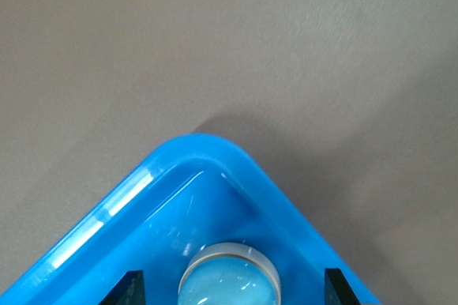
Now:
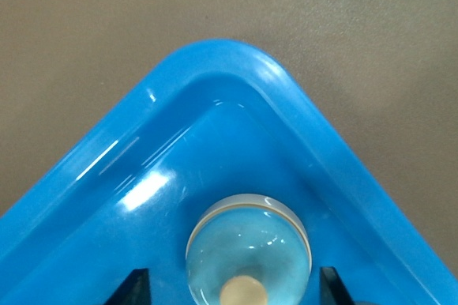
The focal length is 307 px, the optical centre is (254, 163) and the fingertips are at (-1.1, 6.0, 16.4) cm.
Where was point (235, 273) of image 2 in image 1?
out of view
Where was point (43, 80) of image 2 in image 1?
[61, 149]
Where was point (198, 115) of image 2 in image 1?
[187, 180]
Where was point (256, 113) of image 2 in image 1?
[232, 180]
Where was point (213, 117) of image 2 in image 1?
[198, 182]
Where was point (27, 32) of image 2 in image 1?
[49, 113]
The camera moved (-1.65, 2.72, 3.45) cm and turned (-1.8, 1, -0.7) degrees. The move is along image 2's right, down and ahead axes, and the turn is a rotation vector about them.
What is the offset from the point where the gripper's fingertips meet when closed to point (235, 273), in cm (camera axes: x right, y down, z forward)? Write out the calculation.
Match in image 1: out of view, so can't triangulate
Estimated depth ≈ 12.8 cm
Right of the camera = (x - centre x) × depth / focal length = (235 - 254) × 12.8 / 307 = -0.8 cm
Down from the camera = (y - centre y) × depth / focal length = (273 - 163) × 12.8 / 307 = 4.6 cm
Offset = (right, down, depth) - fingertips = (-0.8, 4.6, 12.8) - (-1.1, 6.0, 16.4) = (0.3, -1.4, -3.6) cm
Between the fingers? maybe
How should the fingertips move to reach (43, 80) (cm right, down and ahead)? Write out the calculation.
Match in image 1: (61, 149)
Lens distortion: small
Without the rotation = (61, 149) rotated by (1.8, -1, 0.7) degrees = (53, 137)
Shift in y = 137 - 80 = 57 px
Pixels from centre = 137 - 163 = -26 px
Depth = (focal length × move down - pixels from centre × move ahead) / shift = (307 × 2.72 - (-26) × 3.45) / 57 = (835.04 - (-89.7)) / 57 = 924.74 / 57 = 16.2 cm
Right of the camera ≈ -11.3 cm
Down from the camera ≈ -4.4 cm
Offset = (right, down, depth) - fingertips = (-11.3, -4.4, 16.2) - (-1.1, 6.0, 16.4) = (-10.2, -10.4, -0.2) cm
Between the fingers? no
